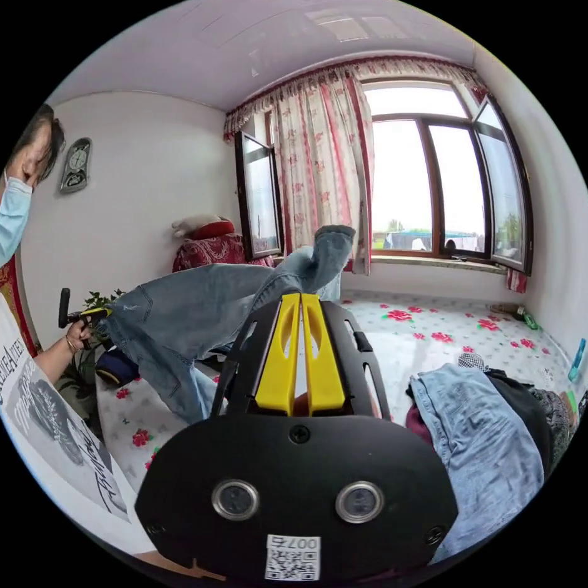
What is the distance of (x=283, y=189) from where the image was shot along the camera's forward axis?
1.82 metres

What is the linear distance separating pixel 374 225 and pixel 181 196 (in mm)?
2006

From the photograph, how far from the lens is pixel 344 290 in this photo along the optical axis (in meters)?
1.80

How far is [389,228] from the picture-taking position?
5.230 ft

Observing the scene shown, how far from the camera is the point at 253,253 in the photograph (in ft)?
5.72

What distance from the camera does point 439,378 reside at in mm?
551

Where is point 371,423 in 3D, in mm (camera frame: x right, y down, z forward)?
(25, 41, 44)

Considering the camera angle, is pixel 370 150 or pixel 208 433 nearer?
pixel 208 433

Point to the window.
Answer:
[430,174]

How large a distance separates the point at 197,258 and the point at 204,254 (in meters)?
0.07

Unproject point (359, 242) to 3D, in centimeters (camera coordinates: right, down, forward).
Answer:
(65.5, -51.7, 165.6)

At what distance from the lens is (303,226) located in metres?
1.88

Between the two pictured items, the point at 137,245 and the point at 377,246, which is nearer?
the point at 137,245

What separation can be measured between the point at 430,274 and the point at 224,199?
2342mm

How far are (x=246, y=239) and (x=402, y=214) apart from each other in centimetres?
161.9

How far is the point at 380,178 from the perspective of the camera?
1478 mm

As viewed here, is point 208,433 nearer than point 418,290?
Yes

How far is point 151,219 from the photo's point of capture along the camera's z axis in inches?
48.34
